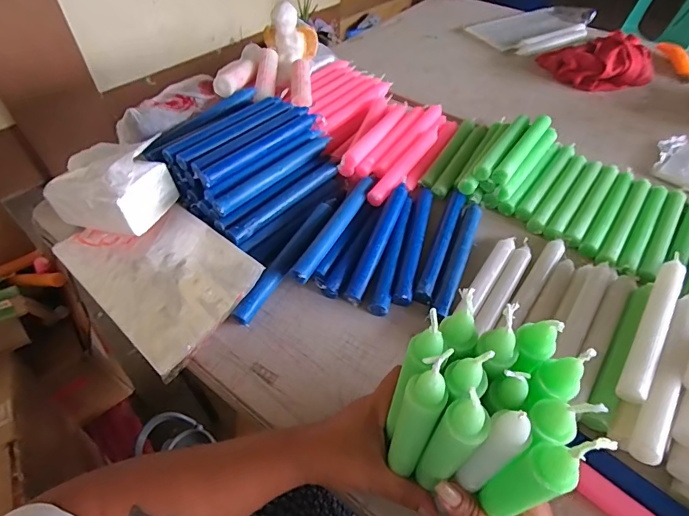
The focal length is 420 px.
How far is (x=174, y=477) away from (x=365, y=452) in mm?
154

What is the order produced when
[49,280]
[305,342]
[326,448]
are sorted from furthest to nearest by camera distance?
[49,280]
[305,342]
[326,448]

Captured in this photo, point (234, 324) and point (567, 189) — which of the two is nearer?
point (234, 324)

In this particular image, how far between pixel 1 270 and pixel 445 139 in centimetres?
83.2

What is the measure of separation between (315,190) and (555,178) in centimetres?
35.4

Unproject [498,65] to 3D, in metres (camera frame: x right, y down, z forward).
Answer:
(0.330, -0.415, 0.904)

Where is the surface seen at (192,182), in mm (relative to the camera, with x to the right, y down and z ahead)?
(-206, -102, 568)

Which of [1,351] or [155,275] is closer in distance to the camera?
[155,275]

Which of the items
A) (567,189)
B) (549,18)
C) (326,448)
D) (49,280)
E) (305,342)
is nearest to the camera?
(326,448)

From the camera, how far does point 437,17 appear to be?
1.049m

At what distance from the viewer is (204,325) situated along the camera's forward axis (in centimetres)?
46.2

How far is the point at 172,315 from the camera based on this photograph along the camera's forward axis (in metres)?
0.475

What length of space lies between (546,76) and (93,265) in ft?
2.986

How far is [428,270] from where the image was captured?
0.503 metres

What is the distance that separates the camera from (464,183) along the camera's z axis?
578 millimetres

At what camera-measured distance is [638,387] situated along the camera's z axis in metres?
0.368

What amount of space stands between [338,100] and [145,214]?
0.375m

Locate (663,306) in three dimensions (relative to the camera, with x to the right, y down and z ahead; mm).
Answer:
(325, 49, 428)

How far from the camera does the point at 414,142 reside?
650mm

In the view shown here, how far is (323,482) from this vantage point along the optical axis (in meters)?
0.337

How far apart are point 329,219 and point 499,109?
1.590 ft

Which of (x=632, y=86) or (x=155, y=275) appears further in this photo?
(x=632, y=86)

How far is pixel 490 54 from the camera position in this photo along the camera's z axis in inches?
36.64
